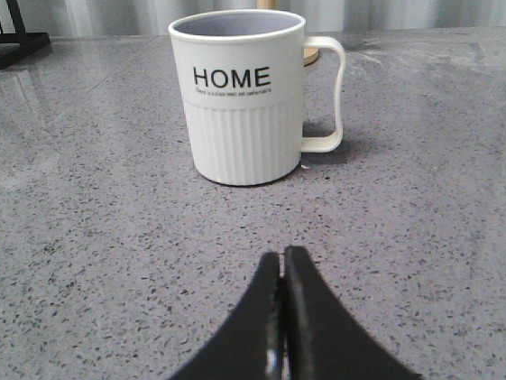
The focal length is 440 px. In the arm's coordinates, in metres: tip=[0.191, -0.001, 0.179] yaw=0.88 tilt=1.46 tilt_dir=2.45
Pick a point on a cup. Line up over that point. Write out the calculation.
Cup: pixel (243, 100)
Spot straight below the gripper: below the picture
Error right in the picture: about -0.023 m
Error up in the picture: about 0.156 m
Picture right, in the arm's axes = (cos(yaw), sin(yaw)) = (cos(0.88), sin(0.88)) = (0.637, 0.771)
Picture up, in the arm's axes = (-sin(yaw), cos(yaw)) = (-0.771, 0.637)
Move = error right * picture right + error up * picture up = -0.023 * (0.637, 0.771) + 0.156 * (-0.771, 0.637) = (-0.135, 0.082) m
Target = tip + move = (0.191, -0.001) + (-0.135, 0.082) = (0.056, 0.081) m
Distance to move = sqrt((-0.135)^2 + 0.082^2) = 0.158 m
Lined up to begin with (within 0.02 m)? 0.158 >= 0.02, so no
